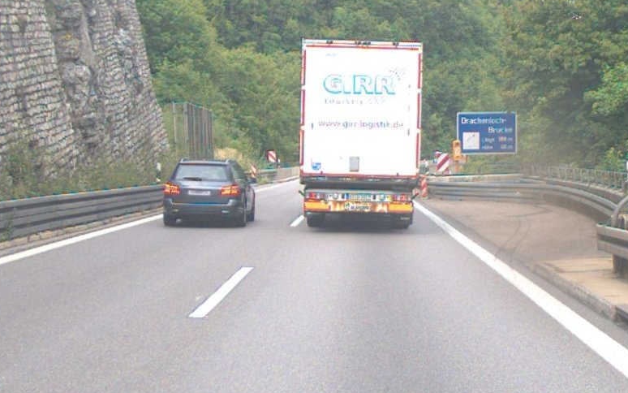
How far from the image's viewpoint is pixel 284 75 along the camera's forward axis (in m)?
26.9

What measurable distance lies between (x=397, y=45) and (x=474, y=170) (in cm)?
3685

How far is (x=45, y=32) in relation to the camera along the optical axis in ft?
108

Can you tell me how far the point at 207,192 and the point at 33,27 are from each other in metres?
6.67

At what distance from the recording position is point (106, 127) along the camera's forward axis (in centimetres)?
3907

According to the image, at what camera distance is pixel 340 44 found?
88.1 ft

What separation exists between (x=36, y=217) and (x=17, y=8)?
742cm

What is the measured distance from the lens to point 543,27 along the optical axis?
5578 cm

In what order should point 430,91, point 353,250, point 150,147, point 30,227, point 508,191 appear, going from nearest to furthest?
point 353,250, point 30,227, point 430,91, point 150,147, point 508,191

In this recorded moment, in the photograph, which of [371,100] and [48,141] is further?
[48,141]

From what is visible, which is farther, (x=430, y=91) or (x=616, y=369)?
(x=430, y=91)

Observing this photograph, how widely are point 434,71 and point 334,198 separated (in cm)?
327

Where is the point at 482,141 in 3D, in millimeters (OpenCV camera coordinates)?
(8398, -2614, 64990)

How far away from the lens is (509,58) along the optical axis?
56.4 metres

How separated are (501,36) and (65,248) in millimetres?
36651

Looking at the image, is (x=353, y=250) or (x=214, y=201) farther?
(x=214, y=201)

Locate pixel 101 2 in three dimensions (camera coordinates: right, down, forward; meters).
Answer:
(-6.97, -6.07, 43.37)

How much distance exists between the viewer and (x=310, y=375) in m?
9.38

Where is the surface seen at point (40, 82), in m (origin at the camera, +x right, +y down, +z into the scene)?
(-6.45, -2.58, 31.45)

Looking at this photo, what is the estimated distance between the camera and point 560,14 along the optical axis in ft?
181

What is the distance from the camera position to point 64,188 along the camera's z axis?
29321mm

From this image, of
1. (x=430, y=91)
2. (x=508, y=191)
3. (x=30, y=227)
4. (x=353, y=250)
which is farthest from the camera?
(x=508, y=191)

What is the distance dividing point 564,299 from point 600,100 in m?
38.6
